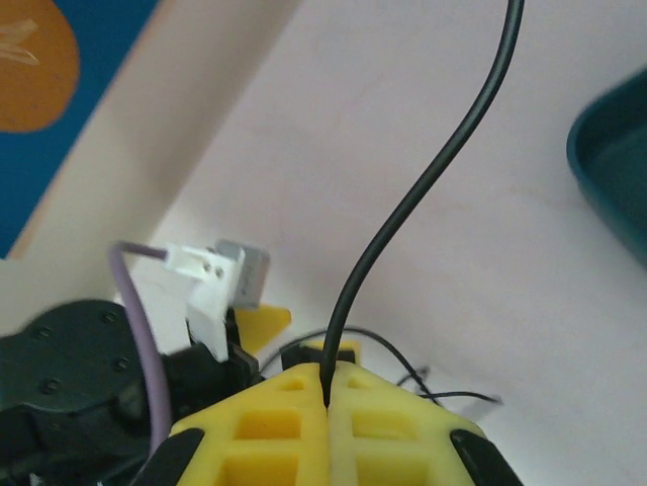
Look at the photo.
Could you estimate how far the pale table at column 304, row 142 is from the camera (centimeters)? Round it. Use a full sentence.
The camera is separated from the pale table at column 304, row 142 by 50 cm.

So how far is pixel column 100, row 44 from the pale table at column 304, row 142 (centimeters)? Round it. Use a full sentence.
Taking depth into account, pixel column 100, row 44 and the pale table at column 304, row 142 are 28 cm apart.

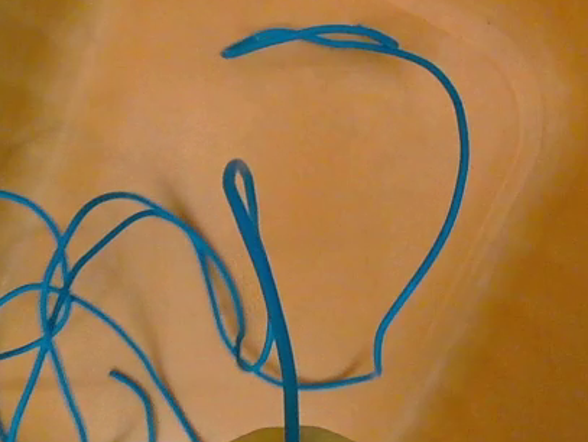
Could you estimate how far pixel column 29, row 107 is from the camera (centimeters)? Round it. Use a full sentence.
The camera is separated from pixel column 29, row 107 by 15 cm.

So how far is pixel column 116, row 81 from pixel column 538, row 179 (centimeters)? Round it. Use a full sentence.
Taking depth into account, pixel column 116, row 81 and pixel column 538, row 179 are 12 cm apart.

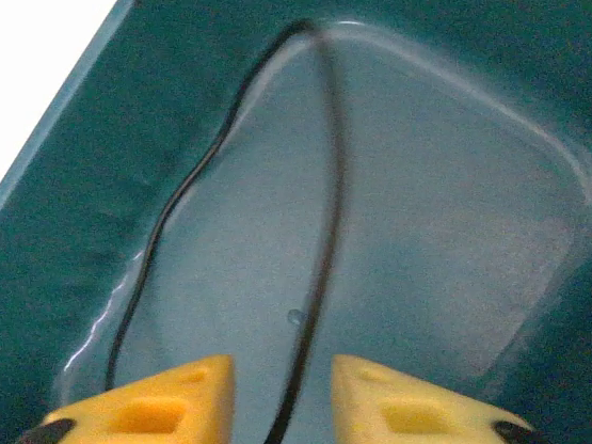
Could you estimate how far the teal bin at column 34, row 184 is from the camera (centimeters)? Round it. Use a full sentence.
The camera is separated from the teal bin at column 34, row 184 by 12 cm.

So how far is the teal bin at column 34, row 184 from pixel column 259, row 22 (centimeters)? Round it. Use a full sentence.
Taking depth into account, the teal bin at column 34, row 184 and pixel column 259, row 22 are 9 cm apart.

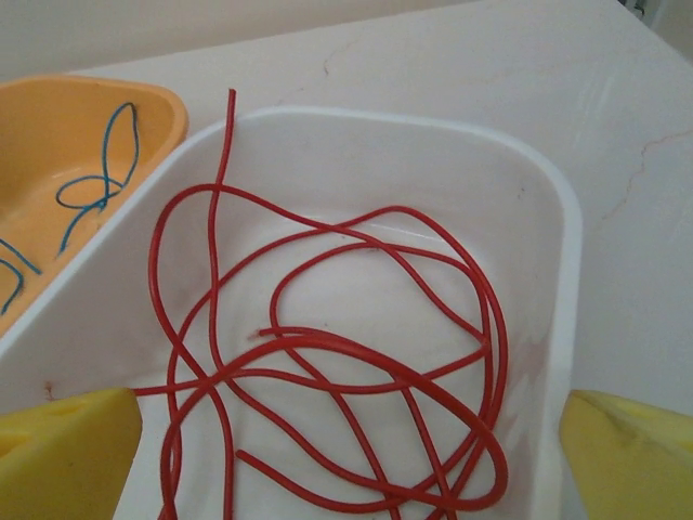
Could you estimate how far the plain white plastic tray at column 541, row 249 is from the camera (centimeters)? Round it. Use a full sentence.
The camera is separated from the plain white plastic tray at column 541, row 249 by 16 cm.

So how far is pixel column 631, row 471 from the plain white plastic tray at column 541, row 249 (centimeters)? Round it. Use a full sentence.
Taking depth into account, pixel column 631, row 471 and the plain white plastic tray at column 541, row 249 are 10 cm apart.

